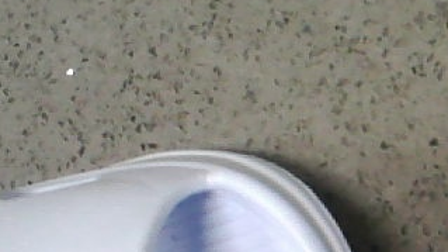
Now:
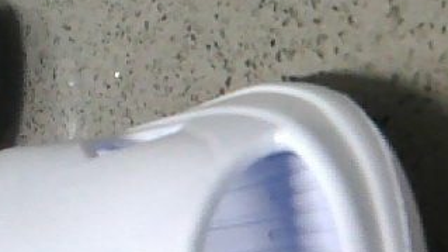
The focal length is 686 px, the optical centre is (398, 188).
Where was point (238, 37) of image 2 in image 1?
[96, 113]
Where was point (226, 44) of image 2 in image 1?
[83, 119]
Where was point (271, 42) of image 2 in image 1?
[132, 117]
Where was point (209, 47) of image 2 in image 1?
[63, 122]
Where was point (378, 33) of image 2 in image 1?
[235, 108]
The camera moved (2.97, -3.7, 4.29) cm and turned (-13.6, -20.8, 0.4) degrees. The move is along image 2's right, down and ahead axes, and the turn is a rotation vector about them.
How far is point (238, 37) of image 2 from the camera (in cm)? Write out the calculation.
Match in image 1: (96, 113)
Lens distortion: small
Without the rotation = (96, 113) rotated by (13.6, 20.8, -0.4) degrees = (354, -46)
Shift in x = 354 − 238 = 116 px
Pixels from centre = 354 − 398 = -44 px
Depth = (focal length × move right − pixels from centre × move ahead) / shift = (686 × 2.97 − (-44) × 4.29) / 116 = (2037.42 − (-188.76)) / 116 = 2226.18 / 116 = 19.2 cm
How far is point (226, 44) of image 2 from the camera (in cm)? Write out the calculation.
Match in image 1: (83, 119)
Lens distortion: small
Without the rotation = (83, 119) rotated by (13.6, 20.8, -0.4) degrees = (343, -38)
Shift in x = 343 − 226 = 117 px
Pixels from centre = 343 − 398 = -55 px
Depth = (focal length × move right − pixels from centre × move ahead) / shift = (686 × 2.97 − (-55) × 4.29) / 117 = (2037.42 − (-235.95)) / 117 = 2273.37 / 117 = 19.4 cm
